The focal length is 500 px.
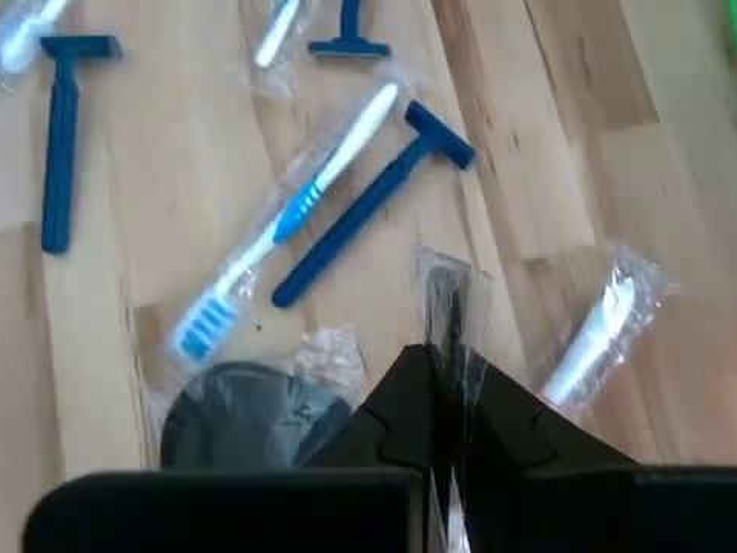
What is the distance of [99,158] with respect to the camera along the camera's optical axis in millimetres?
264

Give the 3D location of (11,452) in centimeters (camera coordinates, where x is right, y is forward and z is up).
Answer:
(-17.2, 24.8, -8.5)

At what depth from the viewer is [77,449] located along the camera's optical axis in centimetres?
24.3

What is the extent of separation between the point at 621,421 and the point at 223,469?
0.177 metres

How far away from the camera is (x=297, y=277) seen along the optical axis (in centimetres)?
23.1

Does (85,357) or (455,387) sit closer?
(455,387)

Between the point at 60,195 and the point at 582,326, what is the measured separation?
261 millimetres

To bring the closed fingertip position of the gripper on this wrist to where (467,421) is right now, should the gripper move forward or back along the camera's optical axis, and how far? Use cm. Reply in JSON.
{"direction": "back", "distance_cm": 3.1}

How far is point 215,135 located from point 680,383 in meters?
0.248

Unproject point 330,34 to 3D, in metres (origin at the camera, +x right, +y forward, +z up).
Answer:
(-0.019, 0.254, 0.123)

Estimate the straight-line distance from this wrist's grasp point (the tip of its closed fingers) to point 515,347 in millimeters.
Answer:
122

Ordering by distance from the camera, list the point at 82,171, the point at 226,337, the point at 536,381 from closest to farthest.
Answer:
the point at 536,381 < the point at 226,337 < the point at 82,171

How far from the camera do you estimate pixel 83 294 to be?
0.254m

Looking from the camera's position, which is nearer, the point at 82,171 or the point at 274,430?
the point at 274,430

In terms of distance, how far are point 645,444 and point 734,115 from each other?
0.511 feet

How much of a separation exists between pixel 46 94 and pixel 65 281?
0.103 meters

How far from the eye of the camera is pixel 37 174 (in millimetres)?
267

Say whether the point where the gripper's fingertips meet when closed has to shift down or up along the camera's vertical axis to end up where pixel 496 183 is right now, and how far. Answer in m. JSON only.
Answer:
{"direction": "up", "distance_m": 0.063}

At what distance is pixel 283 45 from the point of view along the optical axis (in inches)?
10.15

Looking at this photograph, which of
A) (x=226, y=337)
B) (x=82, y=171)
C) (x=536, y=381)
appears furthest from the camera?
(x=82, y=171)

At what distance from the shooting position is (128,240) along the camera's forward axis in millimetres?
255

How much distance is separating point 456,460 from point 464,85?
0.659 ft

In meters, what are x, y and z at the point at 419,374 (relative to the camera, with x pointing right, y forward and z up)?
(0.009, 0.088, -0.017)

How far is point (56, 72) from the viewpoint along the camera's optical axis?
0.887 feet

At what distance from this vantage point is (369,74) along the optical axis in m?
0.248

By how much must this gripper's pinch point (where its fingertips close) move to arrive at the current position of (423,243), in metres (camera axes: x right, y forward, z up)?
(0.009, 0.124, 0.034)

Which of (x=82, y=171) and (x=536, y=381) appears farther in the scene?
(x=82, y=171)
